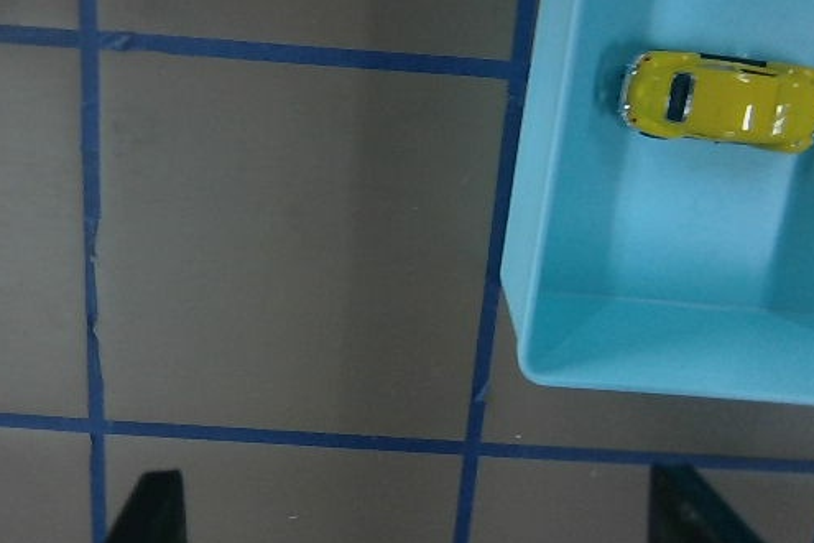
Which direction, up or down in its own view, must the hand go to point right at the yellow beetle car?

up

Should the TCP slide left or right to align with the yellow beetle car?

right

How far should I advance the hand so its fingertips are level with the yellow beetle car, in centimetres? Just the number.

24.6

